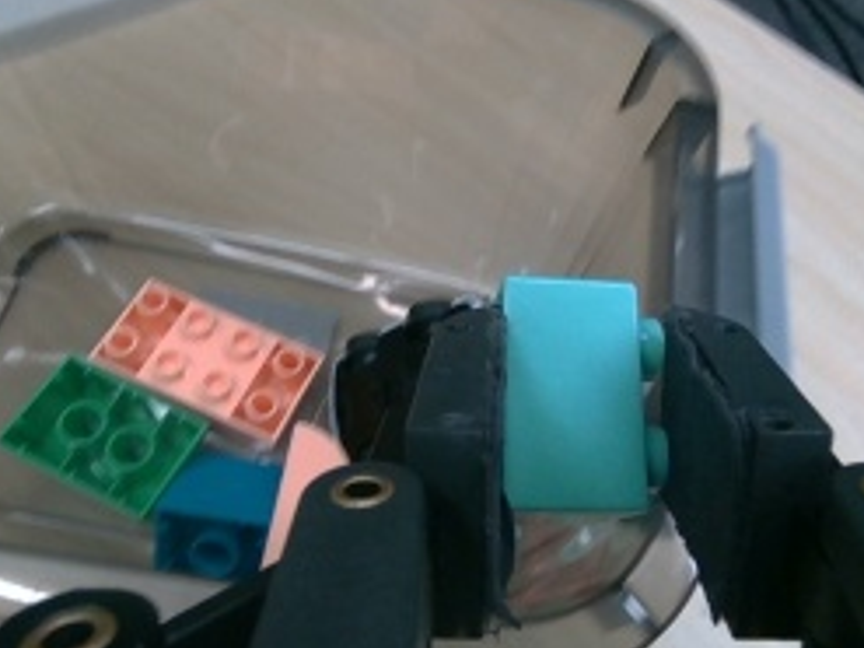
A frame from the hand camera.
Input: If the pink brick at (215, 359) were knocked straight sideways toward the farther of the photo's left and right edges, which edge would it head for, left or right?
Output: Right
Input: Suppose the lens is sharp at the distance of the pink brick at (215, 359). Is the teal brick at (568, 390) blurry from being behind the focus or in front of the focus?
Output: In front of the focus
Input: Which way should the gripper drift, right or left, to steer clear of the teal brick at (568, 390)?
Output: Left
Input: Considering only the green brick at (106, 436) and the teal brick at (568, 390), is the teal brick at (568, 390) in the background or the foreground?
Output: The foreground
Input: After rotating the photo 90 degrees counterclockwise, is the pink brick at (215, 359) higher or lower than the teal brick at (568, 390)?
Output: Lower
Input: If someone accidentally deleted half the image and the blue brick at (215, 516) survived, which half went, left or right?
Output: Right
